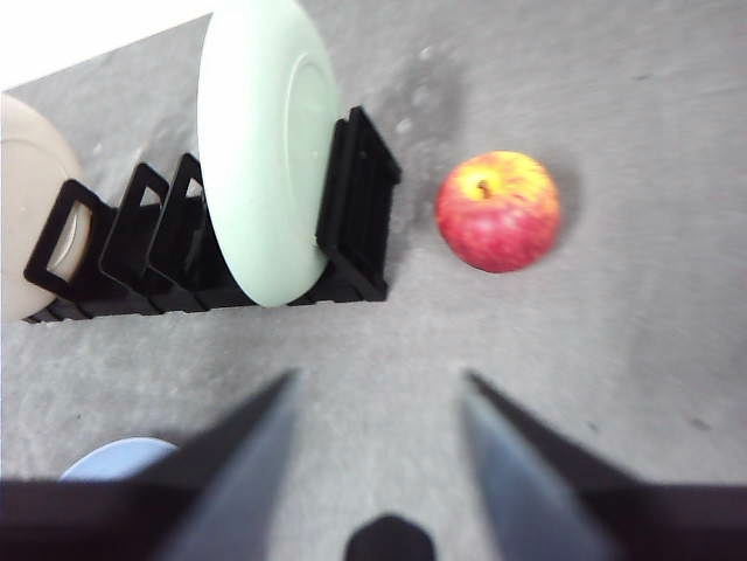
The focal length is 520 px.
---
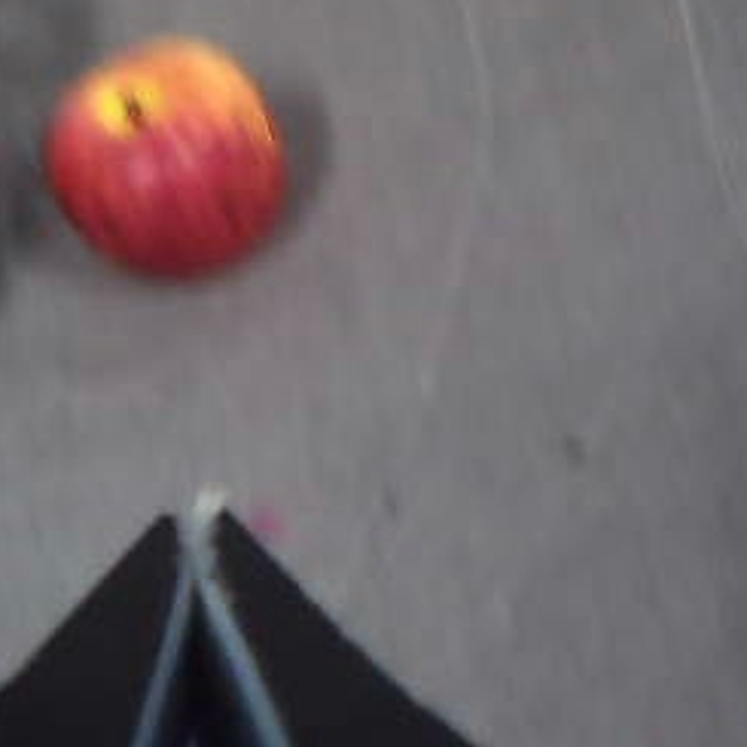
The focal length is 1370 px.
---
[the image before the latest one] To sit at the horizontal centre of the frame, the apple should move left.
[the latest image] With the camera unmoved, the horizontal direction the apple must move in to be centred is right.
